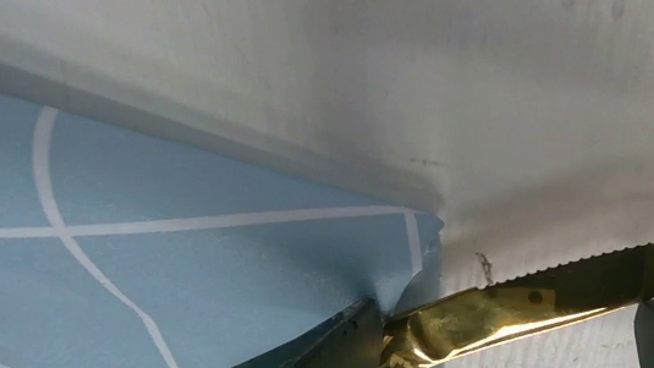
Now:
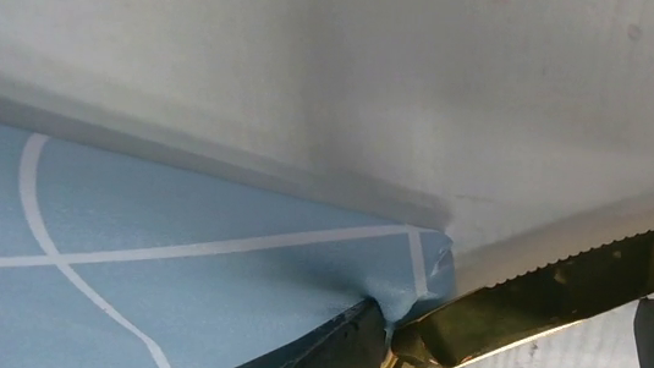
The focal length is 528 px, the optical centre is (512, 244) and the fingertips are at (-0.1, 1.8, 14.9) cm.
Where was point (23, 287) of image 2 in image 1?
[26, 259]
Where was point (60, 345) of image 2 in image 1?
[54, 316]
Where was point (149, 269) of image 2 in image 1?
[151, 243]
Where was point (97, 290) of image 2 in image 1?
[97, 264]
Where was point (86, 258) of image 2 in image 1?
[90, 231]
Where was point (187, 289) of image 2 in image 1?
[187, 265]
